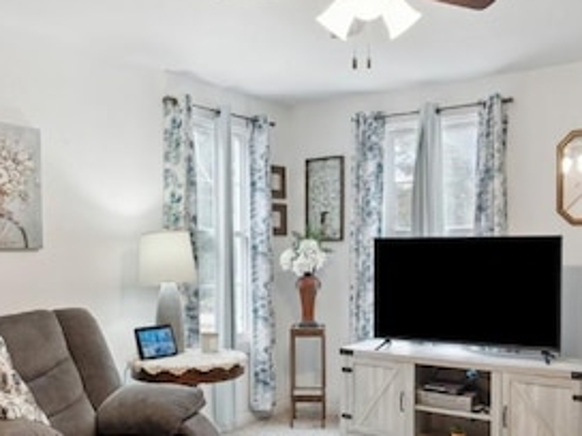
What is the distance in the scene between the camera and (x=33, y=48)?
3533 millimetres

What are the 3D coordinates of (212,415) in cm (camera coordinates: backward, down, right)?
(-447, 142, -56)

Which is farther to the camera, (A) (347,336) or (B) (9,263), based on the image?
(A) (347,336)

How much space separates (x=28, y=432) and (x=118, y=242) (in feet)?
5.98

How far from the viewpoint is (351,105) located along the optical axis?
5.01 metres

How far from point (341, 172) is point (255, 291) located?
1.14 meters

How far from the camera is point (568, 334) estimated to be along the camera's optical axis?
4060 mm

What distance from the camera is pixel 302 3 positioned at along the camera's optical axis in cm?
314

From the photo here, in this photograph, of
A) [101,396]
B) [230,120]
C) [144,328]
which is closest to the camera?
[101,396]

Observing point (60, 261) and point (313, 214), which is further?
point (313, 214)

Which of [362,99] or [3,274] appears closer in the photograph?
[3,274]

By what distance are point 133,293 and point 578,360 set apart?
2776mm

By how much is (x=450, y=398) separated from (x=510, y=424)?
0.40 m

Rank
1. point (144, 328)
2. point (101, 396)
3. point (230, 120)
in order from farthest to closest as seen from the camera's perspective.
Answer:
point (230, 120) > point (144, 328) > point (101, 396)

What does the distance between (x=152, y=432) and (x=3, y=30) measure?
2.17 m

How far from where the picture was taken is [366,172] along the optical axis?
15.7 ft

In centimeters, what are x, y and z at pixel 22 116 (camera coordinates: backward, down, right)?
(-346, -52, -141)

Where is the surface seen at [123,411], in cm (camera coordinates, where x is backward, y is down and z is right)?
(-295, 92, -79)

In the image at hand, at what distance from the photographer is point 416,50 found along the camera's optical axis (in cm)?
386

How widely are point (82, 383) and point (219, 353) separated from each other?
2.74 ft

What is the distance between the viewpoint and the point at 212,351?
3695mm

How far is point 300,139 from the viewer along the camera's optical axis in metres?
5.24

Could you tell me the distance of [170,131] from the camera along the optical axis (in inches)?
166
